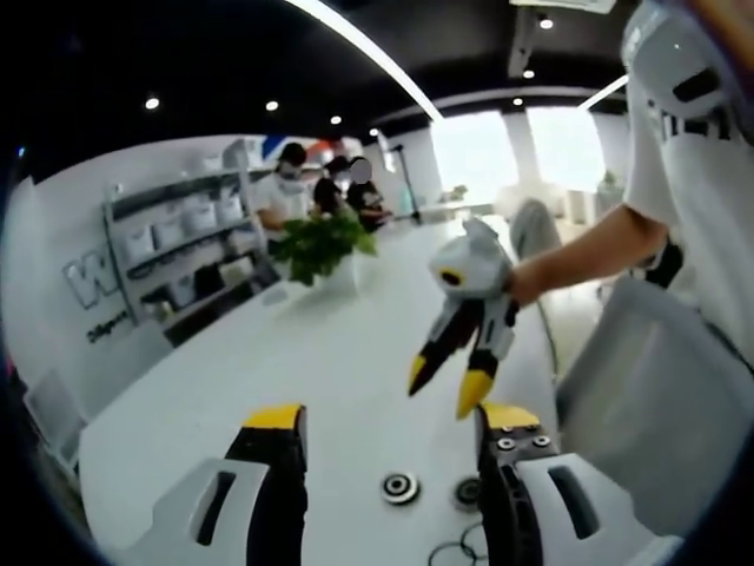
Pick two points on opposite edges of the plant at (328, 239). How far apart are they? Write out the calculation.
Actual size: about 28.6 cm
Opposite edges: (283, 261), (360, 225)
Size in pixels = sqrt((360 - 283)^2 + (261 - 225)^2) = 85 px
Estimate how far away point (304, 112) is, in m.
3.275
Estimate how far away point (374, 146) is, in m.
4.740
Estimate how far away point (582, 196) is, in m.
3.226
